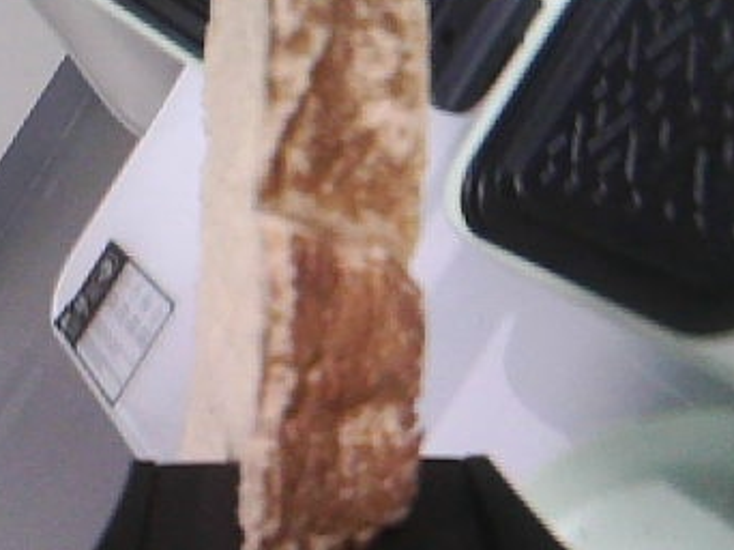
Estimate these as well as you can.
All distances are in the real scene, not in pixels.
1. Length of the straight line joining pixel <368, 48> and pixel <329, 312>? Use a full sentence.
The actual distance between pixel <368, 48> and pixel <329, 312> is close to 2.6 centimetres.
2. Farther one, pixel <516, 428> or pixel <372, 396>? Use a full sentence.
Between pixel <516, 428> and pixel <372, 396>, the one lying at greater depth is pixel <516, 428>.
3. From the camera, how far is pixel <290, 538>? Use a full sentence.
The camera sees pixel <290, 538> at a depth of 10.4 centimetres.
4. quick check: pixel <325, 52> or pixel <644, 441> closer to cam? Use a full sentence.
Of pixel <325, 52> and pixel <644, 441>, the camera is closer to pixel <325, 52>.
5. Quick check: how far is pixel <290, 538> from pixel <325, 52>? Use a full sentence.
Going straight from pixel <290, 538> to pixel <325, 52> covers 4.8 centimetres.
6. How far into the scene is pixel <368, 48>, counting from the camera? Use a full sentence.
Pixel <368, 48> is at a depth of 10.4 centimetres.
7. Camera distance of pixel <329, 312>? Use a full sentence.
The z-distance from the camera to pixel <329, 312> is 10.2 centimetres.
